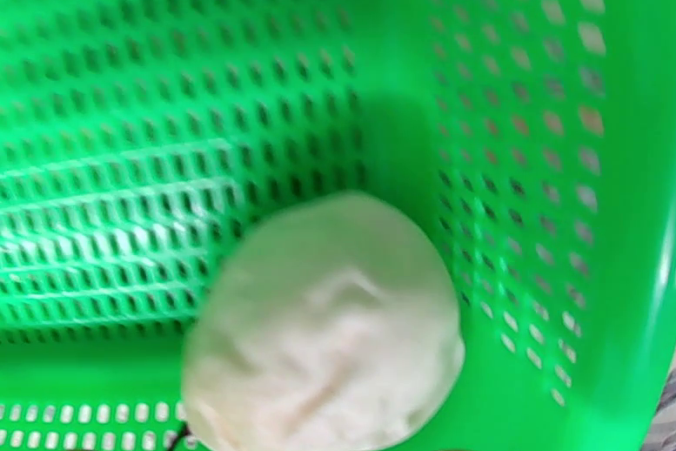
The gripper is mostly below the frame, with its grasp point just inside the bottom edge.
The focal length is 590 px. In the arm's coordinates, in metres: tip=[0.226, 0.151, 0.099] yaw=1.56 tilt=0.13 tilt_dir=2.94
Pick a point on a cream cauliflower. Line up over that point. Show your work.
Cream cauliflower: at (327, 329)
Spot straight below the gripper: (278, 309)
Offset right in the picture ≈ 0.011 m
Offset up in the picture ≈ -0.003 m
Picture right, in the arm's axes = (cos(yaw), sin(yaw)) = (cos(1.56), sin(1.56)) = (0.011, 1.000)
Picture up, in the arm's axes = (-sin(yaw), cos(yaw)) = (-1.000, 0.011)
Move = offset right · picture right + offset up · picture up = 0.011 · (0.011, 1.000) + (-0.003) · (-1.000, 0.011) = (0.003, 0.011) m
New position = tip + move = (0.226, 0.151) + (0.003, 0.011) = (0.229, 0.162) m
Distance to move = √(0.003² + 0.011²) = 0.011 m
Lined up before the move (within 0.02 m)? 0.011 < 0.02, so yes
